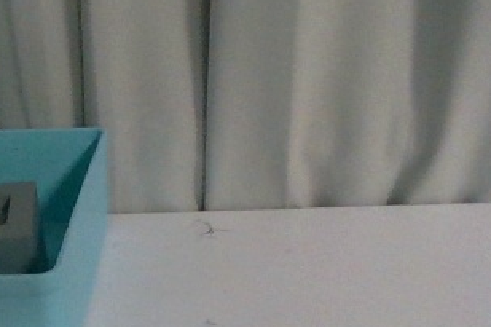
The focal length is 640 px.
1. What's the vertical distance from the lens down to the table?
~35 centimeters
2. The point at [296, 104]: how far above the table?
~12 centimeters
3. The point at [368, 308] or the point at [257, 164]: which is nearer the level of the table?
The point at [368, 308]
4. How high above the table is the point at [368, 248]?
~0 centimeters
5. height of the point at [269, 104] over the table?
~12 centimeters
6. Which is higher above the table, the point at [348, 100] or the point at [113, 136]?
The point at [348, 100]
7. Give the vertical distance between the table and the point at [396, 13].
~20 centimeters
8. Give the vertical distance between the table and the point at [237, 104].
~13 centimeters
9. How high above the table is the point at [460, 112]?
~11 centimeters
